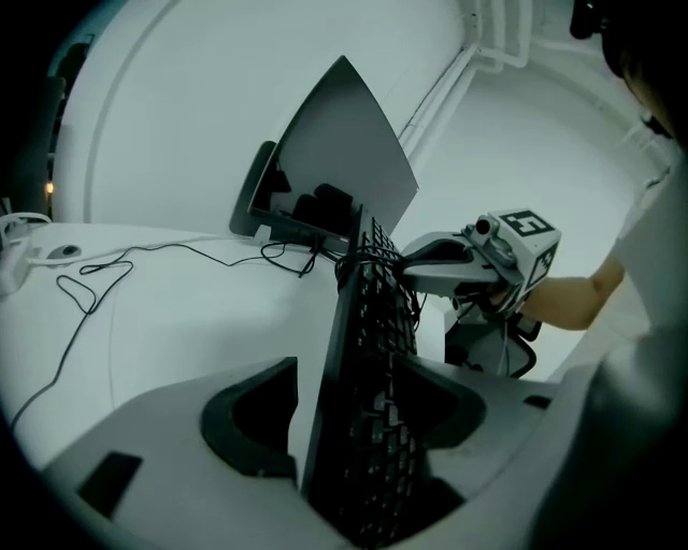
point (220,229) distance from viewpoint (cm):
39.3
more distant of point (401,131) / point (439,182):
point (439,182)
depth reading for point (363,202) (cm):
47.5
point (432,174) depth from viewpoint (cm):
94.0
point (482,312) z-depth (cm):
15.9
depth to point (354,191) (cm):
42.1
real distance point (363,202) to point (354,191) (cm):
6.3
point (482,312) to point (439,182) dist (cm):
113.6
